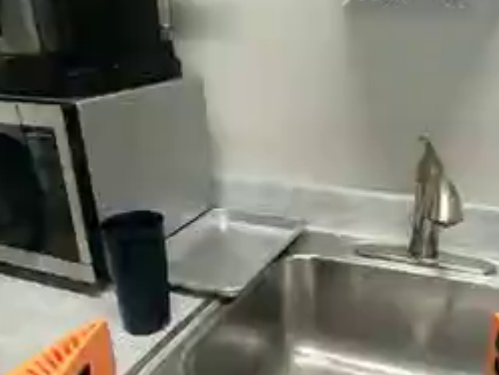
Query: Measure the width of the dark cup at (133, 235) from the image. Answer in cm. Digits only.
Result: 7.9
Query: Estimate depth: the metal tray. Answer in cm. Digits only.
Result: 96.8
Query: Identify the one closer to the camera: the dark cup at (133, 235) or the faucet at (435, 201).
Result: dark cup
